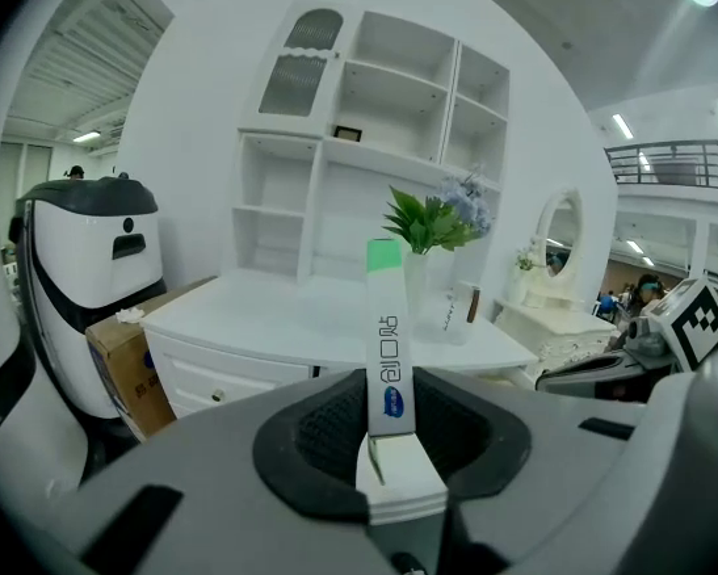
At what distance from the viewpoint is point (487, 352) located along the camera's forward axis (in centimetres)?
44.0

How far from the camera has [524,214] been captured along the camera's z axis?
34.81 inches

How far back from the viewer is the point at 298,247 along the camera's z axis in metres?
0.87

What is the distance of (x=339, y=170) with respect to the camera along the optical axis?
2.564 feet

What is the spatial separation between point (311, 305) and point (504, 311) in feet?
3.52

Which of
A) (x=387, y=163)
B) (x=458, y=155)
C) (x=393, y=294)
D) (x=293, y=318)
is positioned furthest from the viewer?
(x=458, y=155)

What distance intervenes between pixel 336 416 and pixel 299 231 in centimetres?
86.3

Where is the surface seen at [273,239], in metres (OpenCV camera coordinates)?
(-0.384, -0.210, 0.847)

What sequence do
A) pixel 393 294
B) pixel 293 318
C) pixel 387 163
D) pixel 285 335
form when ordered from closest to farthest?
pixel 393 294 < pixel 285 335 < pixel 293 318 < pixel 387 163

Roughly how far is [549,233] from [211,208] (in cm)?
201.7

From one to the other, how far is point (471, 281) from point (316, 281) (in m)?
0.66

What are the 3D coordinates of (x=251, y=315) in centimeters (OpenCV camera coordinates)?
(-25.9, 6.9, 45.3)

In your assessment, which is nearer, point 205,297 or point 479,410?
point 479,410

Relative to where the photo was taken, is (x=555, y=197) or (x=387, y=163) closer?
(x=387, y=163)

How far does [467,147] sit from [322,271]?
3.097ft

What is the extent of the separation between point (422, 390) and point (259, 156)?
89.8cm

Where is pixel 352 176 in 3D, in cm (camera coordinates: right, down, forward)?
(-3.7, -48.5, 79.5)

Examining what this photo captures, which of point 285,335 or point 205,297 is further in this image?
point 205,297

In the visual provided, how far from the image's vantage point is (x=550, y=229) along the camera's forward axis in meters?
0.98

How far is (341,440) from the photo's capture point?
0.270 feet

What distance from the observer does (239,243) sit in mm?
695

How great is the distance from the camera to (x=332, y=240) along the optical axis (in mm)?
871

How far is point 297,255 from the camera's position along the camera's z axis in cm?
87.6
